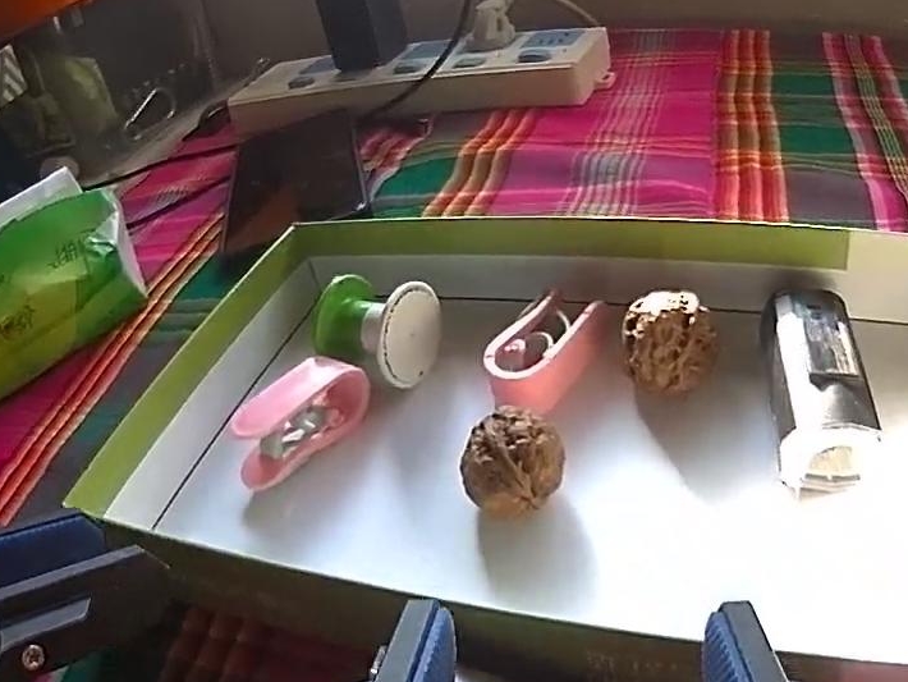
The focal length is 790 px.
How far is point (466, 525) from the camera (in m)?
0.21
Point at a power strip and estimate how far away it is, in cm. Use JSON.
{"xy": [551, 65], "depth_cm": 40.8}
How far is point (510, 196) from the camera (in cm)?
34.5
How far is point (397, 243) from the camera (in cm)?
27.8
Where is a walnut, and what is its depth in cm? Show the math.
Location: (516, 452)
Opposite edges: (472, 500), (549, 424)
Size in the image = sqrt((549 - 472)^2 + (500 - 424)^2) = 108 px
True size ≈ 2.8 cm
Distance from the camera = focal length * true size / size in the image = 790 * 2.8 / 108 = 20.5 cm
